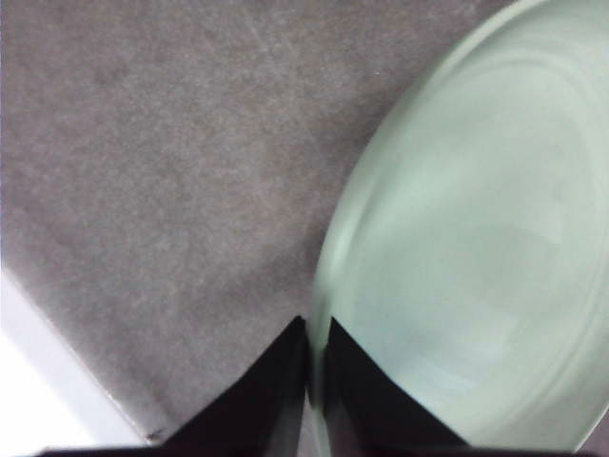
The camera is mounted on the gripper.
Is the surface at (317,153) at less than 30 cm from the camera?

yes

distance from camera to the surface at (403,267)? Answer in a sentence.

The depth is 14.6 cm.

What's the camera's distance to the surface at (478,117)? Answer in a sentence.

The surface at (478,117) sits about 13.4 cm away.

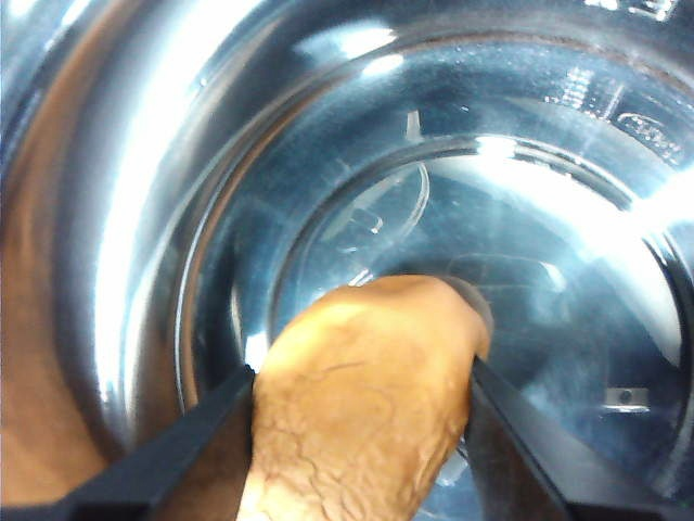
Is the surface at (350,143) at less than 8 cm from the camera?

no

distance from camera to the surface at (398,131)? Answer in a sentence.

The depth is 15.2 cm.

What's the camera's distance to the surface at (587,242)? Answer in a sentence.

The surface at (587,242) sits about 14.1 cm away.

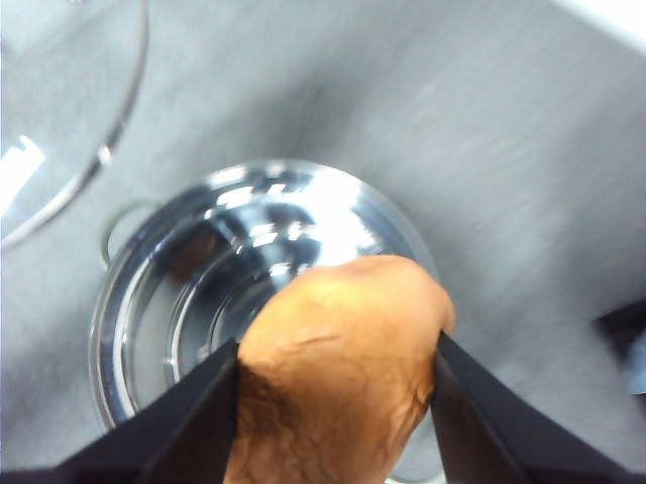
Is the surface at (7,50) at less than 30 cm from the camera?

no

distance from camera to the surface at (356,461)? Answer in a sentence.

The depth is 9.5 cm.

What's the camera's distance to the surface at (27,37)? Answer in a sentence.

The surface at (27,37) sits about 61.5 cm away.

